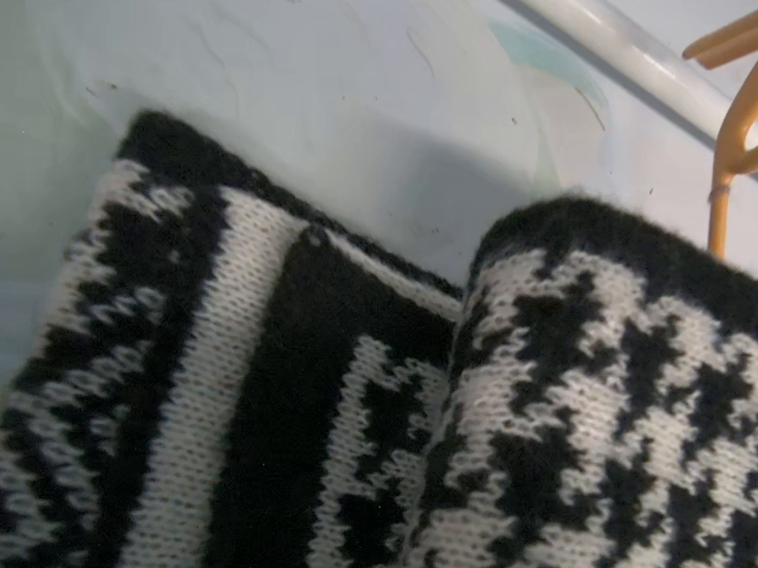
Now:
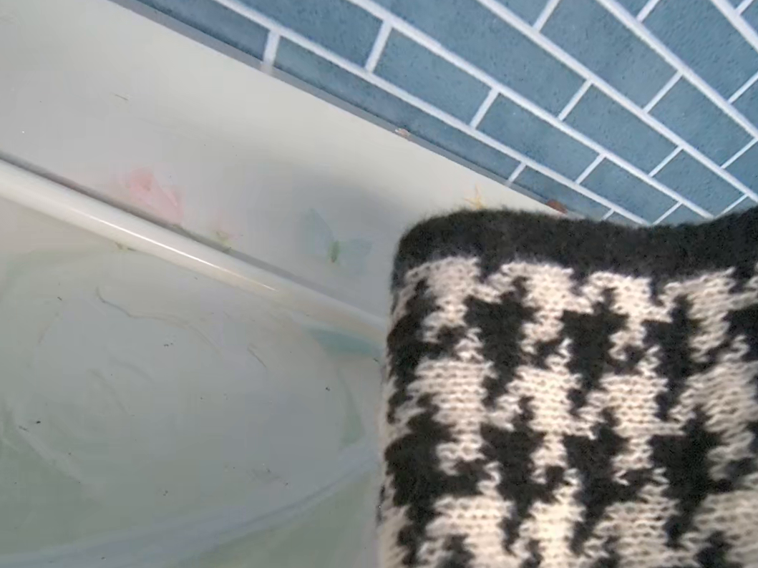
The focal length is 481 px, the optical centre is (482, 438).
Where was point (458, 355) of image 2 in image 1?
moved
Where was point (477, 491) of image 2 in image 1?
moved
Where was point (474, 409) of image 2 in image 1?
moved
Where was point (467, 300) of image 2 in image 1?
moved
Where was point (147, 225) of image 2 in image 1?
out of view
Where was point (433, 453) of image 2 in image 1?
moved
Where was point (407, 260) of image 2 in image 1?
moved
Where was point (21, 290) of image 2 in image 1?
out of view
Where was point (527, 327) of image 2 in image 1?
moved
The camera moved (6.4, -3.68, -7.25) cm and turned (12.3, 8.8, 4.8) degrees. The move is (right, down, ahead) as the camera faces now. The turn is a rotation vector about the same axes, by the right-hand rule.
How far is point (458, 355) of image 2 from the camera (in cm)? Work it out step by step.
In image 1: it moved, so can't triangulate
Depth ≈ 10.9 cm
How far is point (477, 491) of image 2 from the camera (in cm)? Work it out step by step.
In image 1: it moved, so can't triangulate
Depth ≈ 10.1 cm
